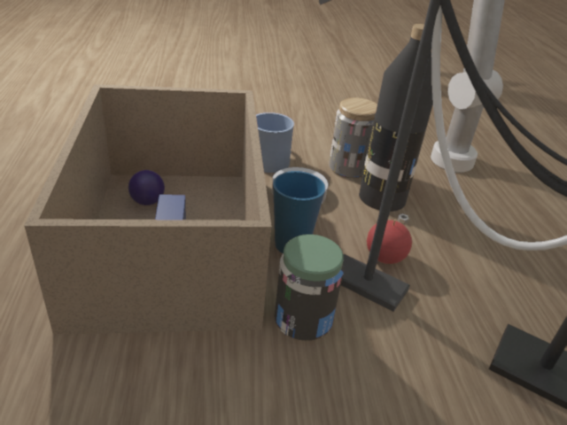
(1) Compare the depth of the cup at pixel [296, 210] and the jar at pixel [352, 136]. Which is farther?
(A) the cup (B) the jar
Solution: B
(2) I'm checking: the bottle at pixel [390, 127] further than 57 cm from the camera?
(A) No (B) Yes
Solution: B
(3) Which is nearest the camera out of the spot at pixel [320, 277] and the ball at pixel [146, 187]?
(A) the ball at pixel [146, 187] (B) the spot at pixel [320, 277]
Solution: B
(4) Of the spot at pixel [367, 46] and the spot at pixel [392, 112], which has the smaller depth?
(A) the spot at pixel [392, 112] (B) the spot at pixel [367, 46]
Solution: A
